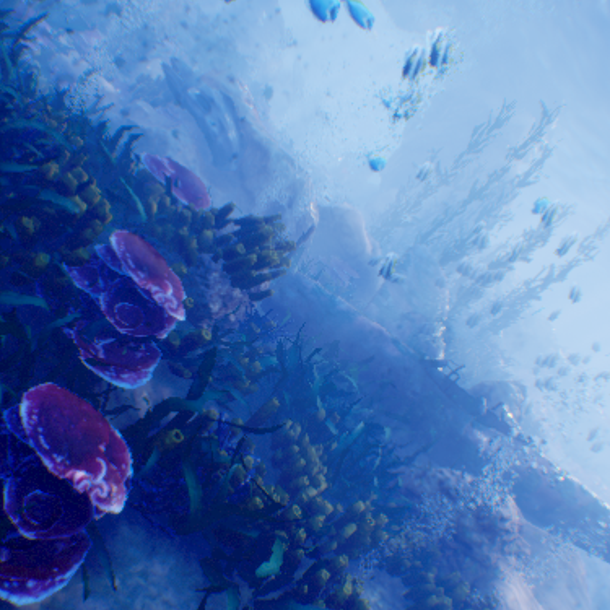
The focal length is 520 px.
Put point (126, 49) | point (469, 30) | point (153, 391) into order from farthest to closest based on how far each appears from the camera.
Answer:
1. point (469, 30)
2. point (126, 49)
3. point (153, 391)

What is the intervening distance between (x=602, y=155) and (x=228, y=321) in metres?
31.5

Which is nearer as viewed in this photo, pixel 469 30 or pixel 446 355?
pixel 446 355

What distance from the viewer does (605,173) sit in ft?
109

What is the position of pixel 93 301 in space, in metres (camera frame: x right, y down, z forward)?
(-1.96, -0.02, 4.80)

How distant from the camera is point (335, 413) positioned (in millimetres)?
7323

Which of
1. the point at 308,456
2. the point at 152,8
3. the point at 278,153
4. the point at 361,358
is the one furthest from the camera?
the point at 152,8

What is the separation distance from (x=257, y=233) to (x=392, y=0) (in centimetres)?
3011

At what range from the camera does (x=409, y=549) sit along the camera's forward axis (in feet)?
21.2

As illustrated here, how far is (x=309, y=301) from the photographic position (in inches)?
397

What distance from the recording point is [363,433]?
726 cm

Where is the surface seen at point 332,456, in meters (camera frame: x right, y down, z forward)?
(0.36, 1.98, 6.68)

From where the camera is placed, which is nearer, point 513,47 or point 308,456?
point 308,456

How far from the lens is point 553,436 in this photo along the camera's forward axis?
27014 mm

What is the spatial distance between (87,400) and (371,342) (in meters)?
6.78

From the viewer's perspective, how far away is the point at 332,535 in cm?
586

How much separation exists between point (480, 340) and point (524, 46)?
1613cm

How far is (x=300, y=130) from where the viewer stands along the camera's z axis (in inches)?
1590

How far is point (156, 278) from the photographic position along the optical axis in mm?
4811

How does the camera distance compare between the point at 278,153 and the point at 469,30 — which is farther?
the point at 469,30

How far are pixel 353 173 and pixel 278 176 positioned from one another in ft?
74.1

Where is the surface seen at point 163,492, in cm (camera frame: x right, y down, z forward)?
(-120, 159, 431)

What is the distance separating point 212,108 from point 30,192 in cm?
831
